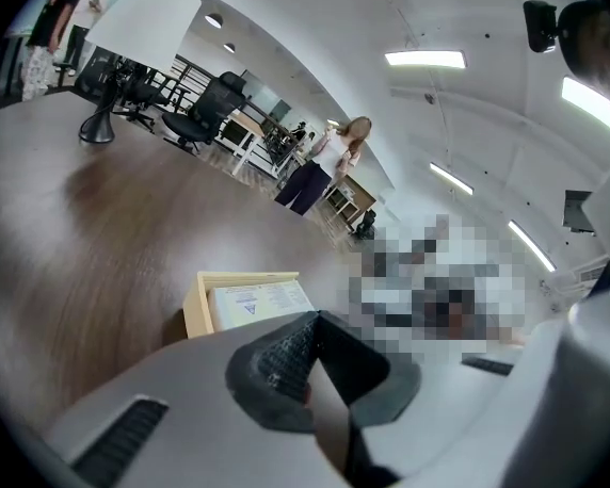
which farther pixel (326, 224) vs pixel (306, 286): Pixel (326, 224).
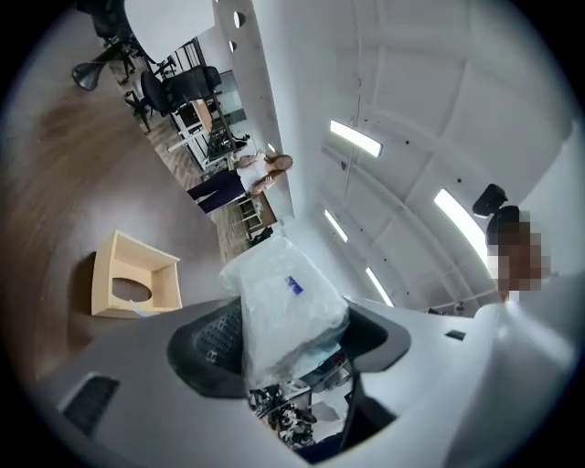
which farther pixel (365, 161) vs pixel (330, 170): Pixel (330, 170).
